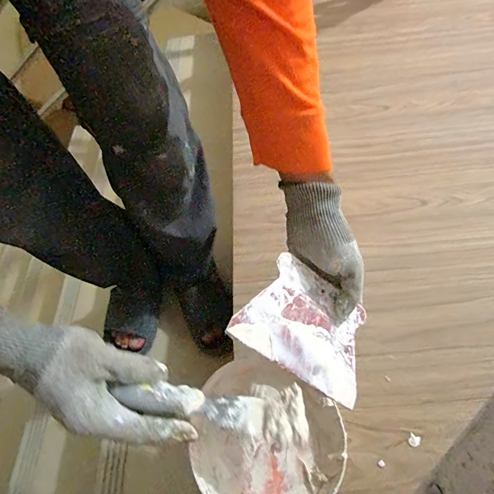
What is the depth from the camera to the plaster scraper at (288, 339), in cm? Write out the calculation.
Edges: (231, 316), (356, 395)
Physical span across the line of sight: about 16.5 cm
Span in the image = sqrt((356 - 231)^2 + (395 - 316)^2) = 148 px
Focal length: about 350 px
Distance = focal length * physical span / span in the image = 350 * 16.5 / 148 = 39.0 cm
